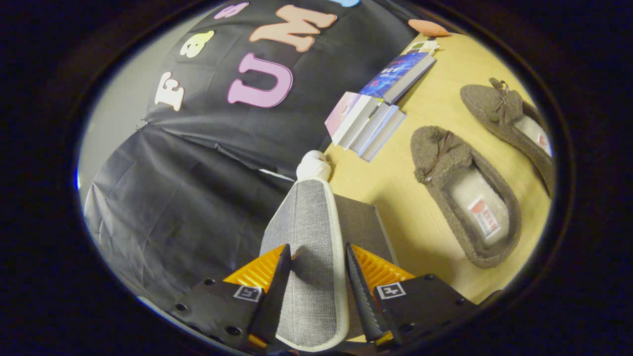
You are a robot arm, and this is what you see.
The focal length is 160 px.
Query: Quick one: depth of the point at (388, 184) (inches)?
Result: roughly 12.1 in
Query: From the point at (407, 79), how far is the point at (360, 259) (inches)?
Result: roughly 17.9 in
Query: Give me the range from the camera to the point at (360, 259). Give it in inches.
Result: roughly 4.3 in
Query: The point at (397, 146) vs the point at (258, 183), which is nearer the lens?
Result: the point at (397, 146)
Query: How much is the distance from the point at (388, 184) to the point at (258, 183) (inches)?
Result: roughly 25.9 in
Query: Please tell me the depth of the point at (407, 79) as seen from the camera. Give it in inches.
Result: roughly 11.2 in
